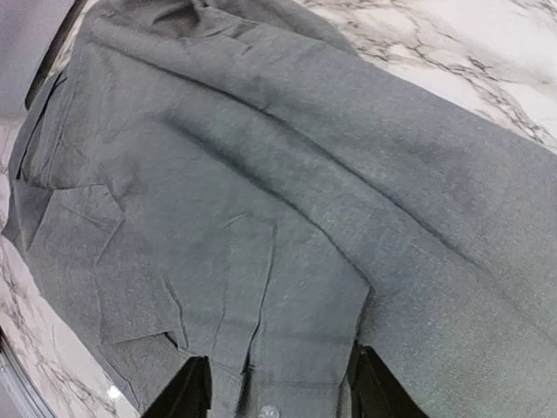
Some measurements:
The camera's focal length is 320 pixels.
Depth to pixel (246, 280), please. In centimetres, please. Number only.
18.7
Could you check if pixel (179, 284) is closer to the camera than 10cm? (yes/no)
no
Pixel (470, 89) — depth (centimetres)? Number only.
16.1
